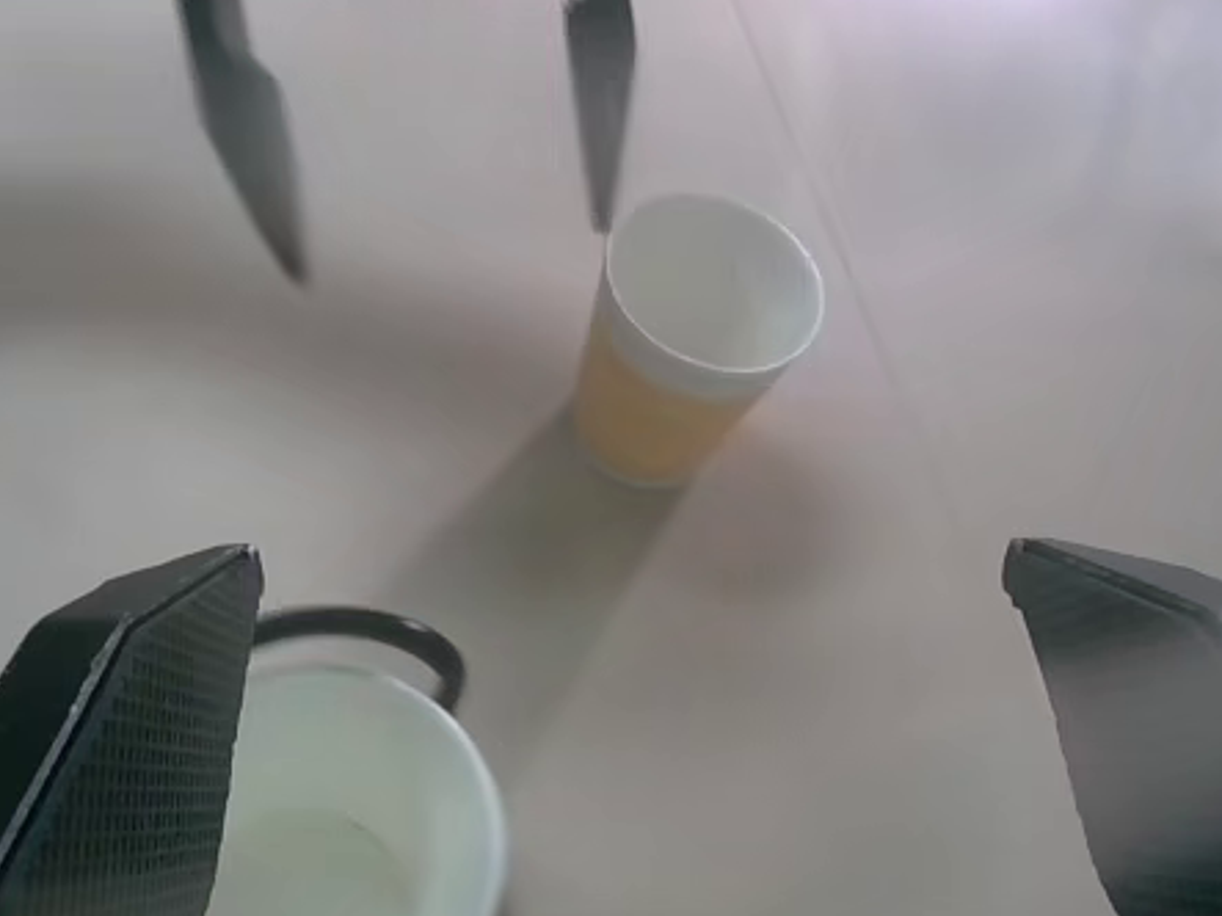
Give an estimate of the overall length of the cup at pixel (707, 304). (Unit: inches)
3.8
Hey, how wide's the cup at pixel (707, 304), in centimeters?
6.5
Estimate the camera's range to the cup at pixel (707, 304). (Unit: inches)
14.6
